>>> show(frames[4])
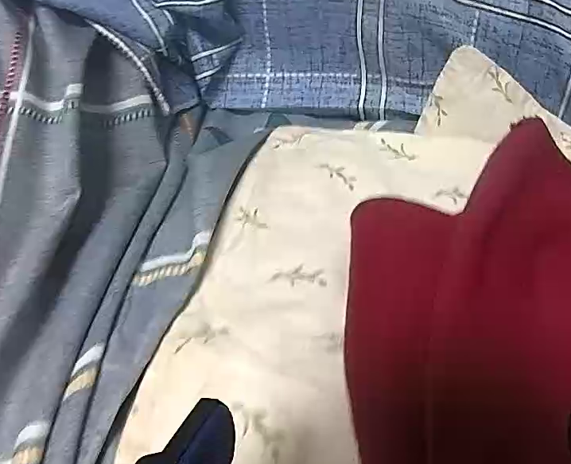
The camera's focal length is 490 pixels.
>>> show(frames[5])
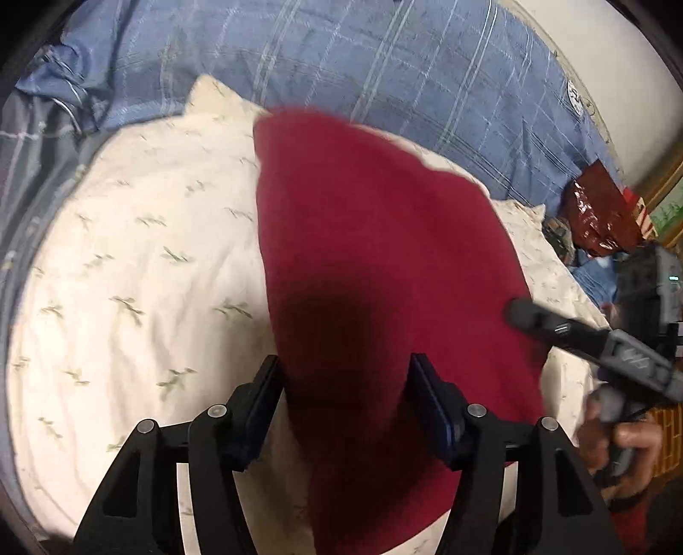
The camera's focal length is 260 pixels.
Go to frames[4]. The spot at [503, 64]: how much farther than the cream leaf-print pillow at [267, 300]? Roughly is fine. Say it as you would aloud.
Seventy-two millimetres
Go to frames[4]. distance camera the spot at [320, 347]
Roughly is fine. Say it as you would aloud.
One hundred ninety-nine millimetres
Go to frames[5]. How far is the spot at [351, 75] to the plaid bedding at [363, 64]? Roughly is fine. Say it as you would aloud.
Twenty-three millimetres
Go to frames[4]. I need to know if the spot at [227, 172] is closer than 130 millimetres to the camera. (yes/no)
No
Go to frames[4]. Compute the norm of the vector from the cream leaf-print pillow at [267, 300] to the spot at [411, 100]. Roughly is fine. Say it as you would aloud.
One hundred ninety-seven millimetres
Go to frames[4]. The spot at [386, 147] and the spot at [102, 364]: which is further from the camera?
The spot at [386, 147]
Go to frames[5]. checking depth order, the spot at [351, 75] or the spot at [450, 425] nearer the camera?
The spot at [450, 425]
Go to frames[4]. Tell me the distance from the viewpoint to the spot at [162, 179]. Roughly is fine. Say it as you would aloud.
Three hundred fifteen millimetres
